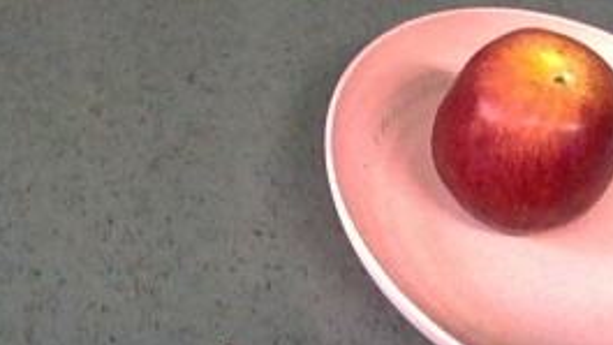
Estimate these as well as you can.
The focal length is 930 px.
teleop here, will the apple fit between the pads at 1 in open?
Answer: nope
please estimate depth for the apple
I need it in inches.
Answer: about 13.5 in
